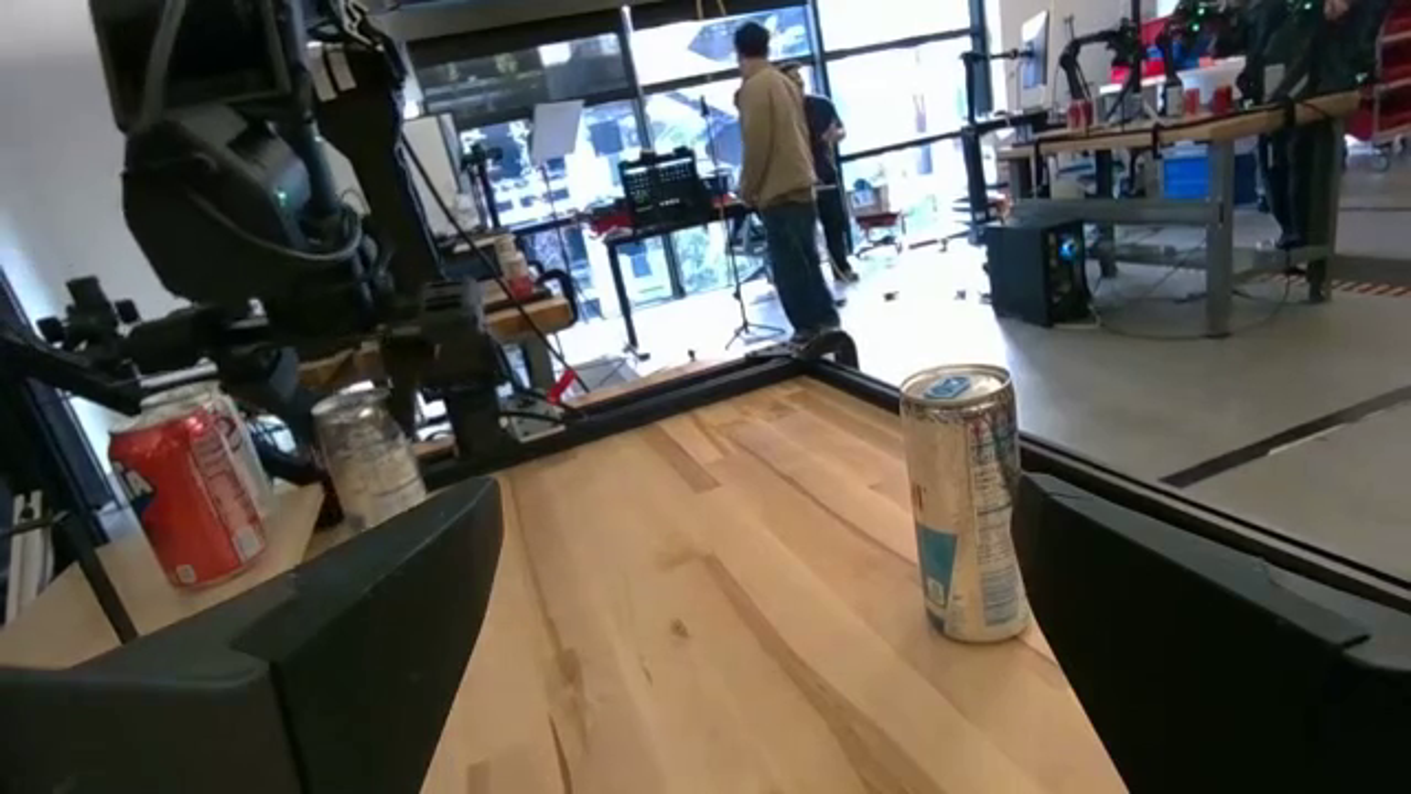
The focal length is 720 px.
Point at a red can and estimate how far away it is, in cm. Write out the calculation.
Location: (168, 453)
Edges: (150, 411), (229, 576)
Apparent size = √((229 − 150)² + (576 − 411)²) = 183 px
Actual size ≈ 12.6 cm
Depth = focal length × actual size ÷ apparent size = 720 × 12.6 ÷ 183 = 49.6 cm
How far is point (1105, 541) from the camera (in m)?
0.08
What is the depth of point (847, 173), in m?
4.48
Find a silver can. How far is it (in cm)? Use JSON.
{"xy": [957, 398], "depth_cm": 32.5}
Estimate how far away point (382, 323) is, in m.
0.42
